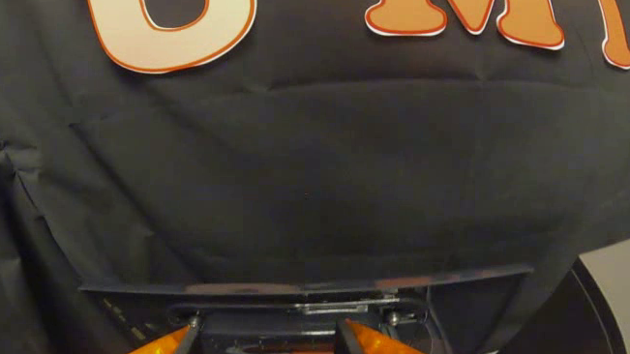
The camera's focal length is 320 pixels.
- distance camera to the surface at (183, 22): 38.2 cm
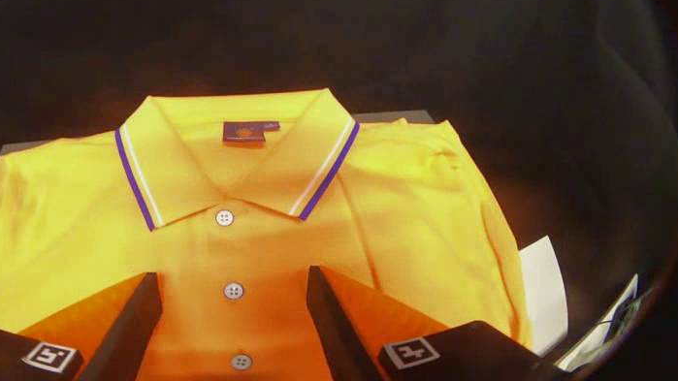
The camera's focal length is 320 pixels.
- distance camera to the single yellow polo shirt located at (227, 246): 16.2 cm
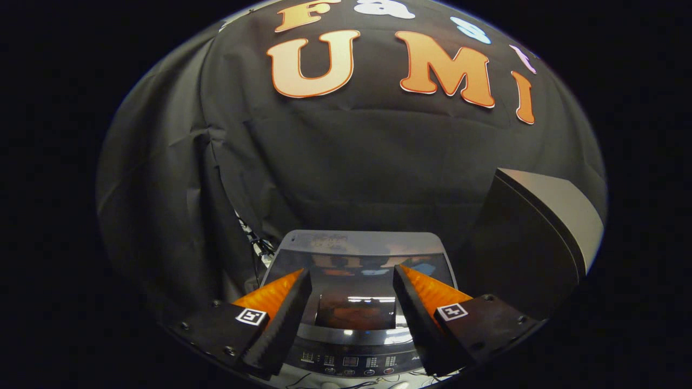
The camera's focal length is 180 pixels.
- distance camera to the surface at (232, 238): 64.4 cm
